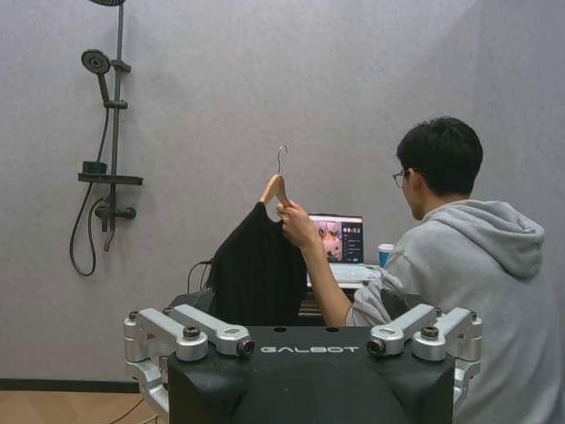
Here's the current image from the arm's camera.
Input: In this picture, how far from the camera is the surface at column 70, row 245? Reply in plain English.
Output: From the viewpoint of this photo, the surface at column 70, row 245 is 1.77 meters away.
Input: how far apart the surface at column 70, row 245 and the surface at column 413, row 80
Reply in plain English.
Output: Straight-line distance, the surface at column 70, row 245 to the surface at column 413, row 80: 1.93 meters.
Input: What distance separates the surface at column 48, row 243 from the surface at column 377, row 108? Reply in plain English.
Output: The Euclidean distance from the surface at column 48, row 243 to the surface at column 377, row 108 measures 1.79 meters.
Input: Which has the larger depth value, the surface at column 37, row 300 or the surface at column 292, row 245? Reply in plain English.
Output: Seen from the camera, of the surface at column 37, row 300 and the surface at column 292, row 245 the further one is the surface at column 37, row 300.
Input: Find out if the surface at column 375, row 141 is farther than 0.77 meters from the camera
Return a boolean.
Output: true
Input: the camera and the surface at column 377, row 108 less than 3 meters apart? Return a boolean.
Output: true
Input: Estimate how far from the lens the surface at column 48, row 243 is. Reply in plain English.
Output: The surface at column 48, row 243 lies at roughly 1.77 meters from the camera.
Input: Could you work out the distance between the surface at column 375, row 141 and the surface at column 292, row 245? Reply in plain English.
Output: Going straight from the surface at column 375, row 141 to the surface at column 292, row 245 covers 1.11 meters.
